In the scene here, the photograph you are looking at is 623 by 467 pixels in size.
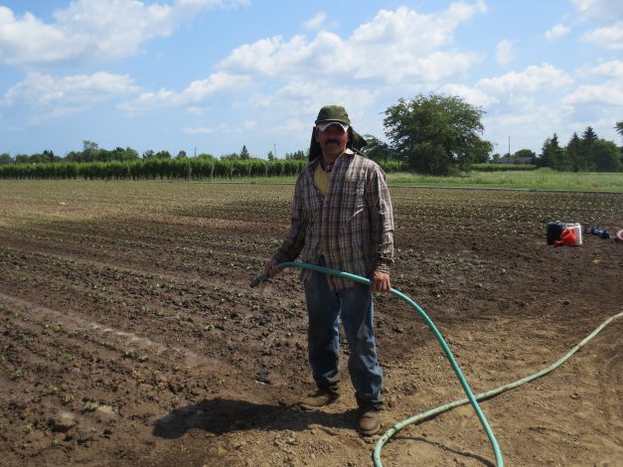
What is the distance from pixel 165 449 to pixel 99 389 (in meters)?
1.10

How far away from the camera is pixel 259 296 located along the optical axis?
7.04 meters

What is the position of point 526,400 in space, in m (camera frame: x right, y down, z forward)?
(1.58, 1.24, 4.17)

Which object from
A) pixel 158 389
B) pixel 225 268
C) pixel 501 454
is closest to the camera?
pixel 501 454

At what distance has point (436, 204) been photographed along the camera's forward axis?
19969mm

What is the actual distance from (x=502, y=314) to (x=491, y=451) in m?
3.14

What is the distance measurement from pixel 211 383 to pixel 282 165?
173 ft

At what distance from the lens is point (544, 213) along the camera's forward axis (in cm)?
1647

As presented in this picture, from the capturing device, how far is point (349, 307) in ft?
11.8

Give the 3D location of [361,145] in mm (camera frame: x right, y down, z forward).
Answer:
(335, -597, 3780)

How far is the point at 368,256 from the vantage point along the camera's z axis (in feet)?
12.1

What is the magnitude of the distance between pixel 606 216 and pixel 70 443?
1561 centimetres

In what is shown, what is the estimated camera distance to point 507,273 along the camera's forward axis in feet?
27.5

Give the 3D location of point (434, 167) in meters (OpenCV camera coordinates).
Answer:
(12.08, -6.51, 55.18)

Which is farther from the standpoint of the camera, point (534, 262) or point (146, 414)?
point (534, 262)

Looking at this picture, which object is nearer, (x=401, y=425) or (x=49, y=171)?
(x=401, y=425)

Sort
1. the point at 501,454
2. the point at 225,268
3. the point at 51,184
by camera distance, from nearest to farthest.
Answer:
the point at 501,454 → the point at 225,268 → the point at 51,184

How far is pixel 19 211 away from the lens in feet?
62.2

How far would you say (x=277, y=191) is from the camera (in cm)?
2941

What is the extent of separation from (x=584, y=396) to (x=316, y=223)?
243 cm

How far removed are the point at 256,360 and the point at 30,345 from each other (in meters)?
2.24

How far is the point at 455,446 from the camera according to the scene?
11.7 feet

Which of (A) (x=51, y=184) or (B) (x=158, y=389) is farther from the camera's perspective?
(A) (x=51, y=184)
